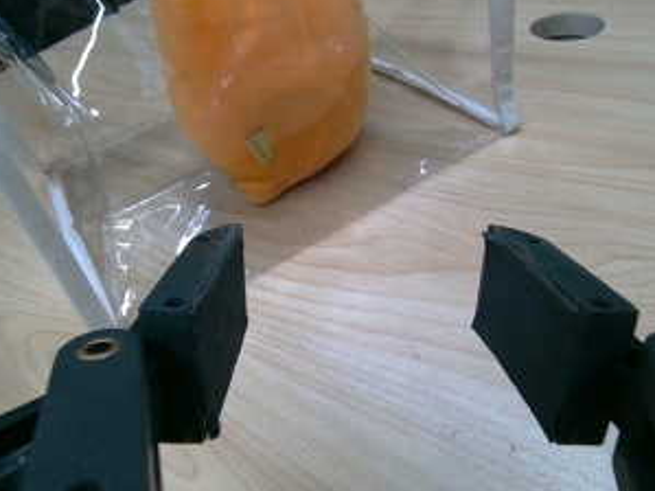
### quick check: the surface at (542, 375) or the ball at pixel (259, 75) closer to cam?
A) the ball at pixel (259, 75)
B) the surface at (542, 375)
B

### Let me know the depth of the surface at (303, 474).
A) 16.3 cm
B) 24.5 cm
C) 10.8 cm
A

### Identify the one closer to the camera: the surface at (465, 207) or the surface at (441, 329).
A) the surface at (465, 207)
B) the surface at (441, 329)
B

